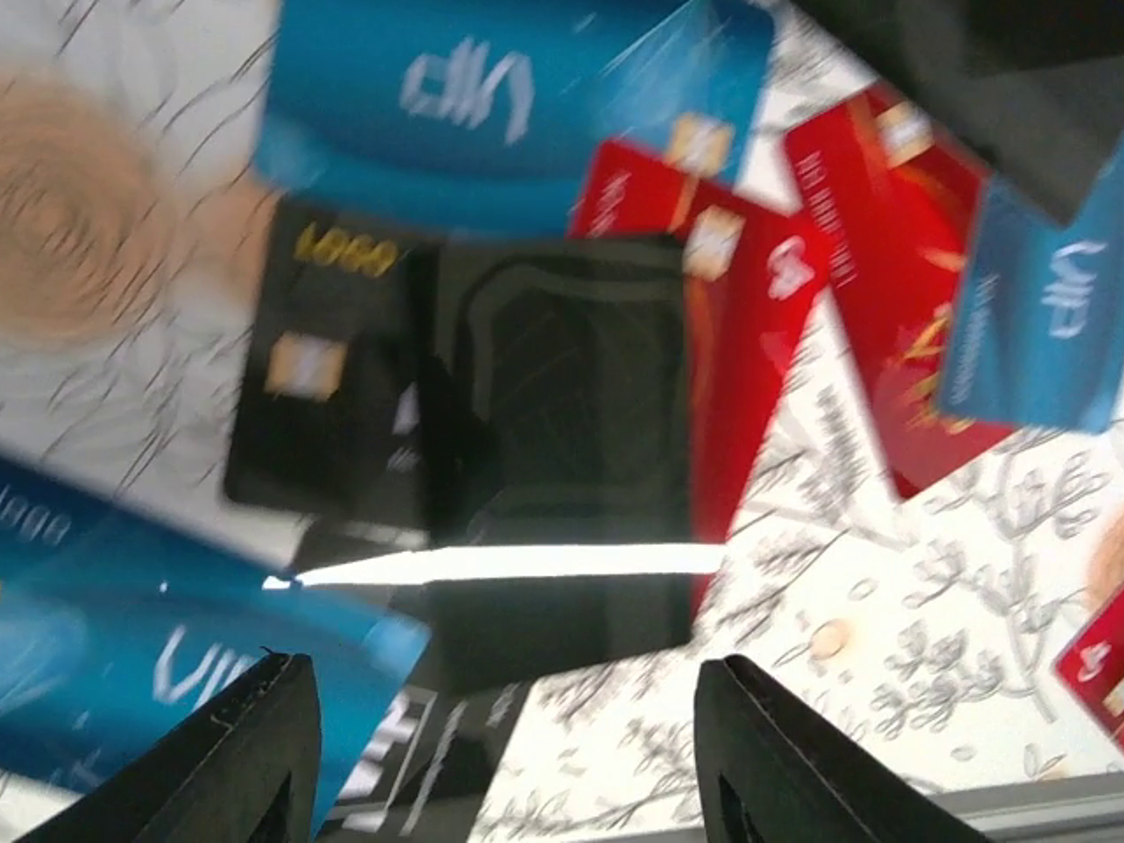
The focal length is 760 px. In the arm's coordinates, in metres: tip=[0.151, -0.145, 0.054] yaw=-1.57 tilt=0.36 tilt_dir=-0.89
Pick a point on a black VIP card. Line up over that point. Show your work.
Black VIP card: at (552, 385)
Where the gripper would land: (435, 551)
Error right in the image ≈ 0.023 m
Error up in the image ≈ 0.030 m
Image right, in the arm's axes = (cos(yaw), sin(yaw)) = (cos(-1.57), sin(-1.57)) = (0.001, -1.000)
Image up, in the arm's axes = (-sin(yaw), cos(yaw)) = (1.000, 0.001)
Move = error right × image right + error up × image up = 0.023 × (0.001, -1.000) + 0.030 × (1.000, 0.001) = (0.030, -0.023) m
New position = tip + move = (0.151, -0.145) + (0.030, -0.023) = (0.181, -0.168) m
Distance to move = √(0.030² + (-0.023)²) = 0.038 m
Lined up to begin with (within 0.02 m)? 0.038 ≥ 0.02, so no
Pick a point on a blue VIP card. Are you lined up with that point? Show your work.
Blue VIP card: at (1054, 281)
Where the gripper would land: (435, 551)
Error right in the image ≈ 0.140 m
Error up in the image ≈ 0.047 m
Image right, in the arm's axes = (cos(yaw), sin(yaw)) = (cos(-1.57), sin(-1.57)) = (0.001, -1.000)
Image up, in the arm's axes = (-sin(yaw), cos(yaw)) = (1.000, 0.001)
Move = error right × image right + error up × image up = 0.140 × (0.001, -1.000) + 0.047 × (1.000, 0.001) = (0.047, -0.140) m
New position = tip + move = (0.151, -0.145) + (0.047, -0.140) = (0.198, -0.285) m
Distance to move = √(0.047² + (-0.140)²) = 0.148 m
Lined up (within 0.02 m)? 0.148 ≥ 0.02, so no
